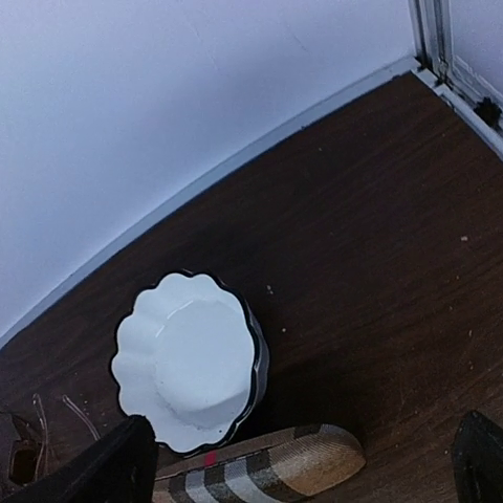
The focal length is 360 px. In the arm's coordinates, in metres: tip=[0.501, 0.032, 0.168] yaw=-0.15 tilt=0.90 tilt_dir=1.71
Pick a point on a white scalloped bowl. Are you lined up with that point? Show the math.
White scalloped bowl: pixel (190, 364)
Going straight down, the gripper lands at: (381, 415)
Gap right in the picture ≈ -0.151 m
Gap up in the picture ≈ 0.042 m
Picture right, in the arm's axes = (cos(yaw), sin(yaw)) = (cos(-0.15), sin(-0.15)) = (0.989, -0.149)
Picture up, in the arm's axes = (-sin(yaw), cos(yaw)) = (0.149, 0.989)
Move = gap right * picture right + gap up * picture up = -0.151 * (0.989, -0.149) + 0.042 * (0.149, 0.989) = (-0.143, 0.064) m
Goal = tip + move = (0.501, 0.032) + (-0.143, 0.064) = (0.358, 0.096) m
Length of the move = sqrt((-0.143)^2 + 0.064^2) = 0.157 m
Lined up (within 0.02 m)? 0.157 >= 0.02, so no
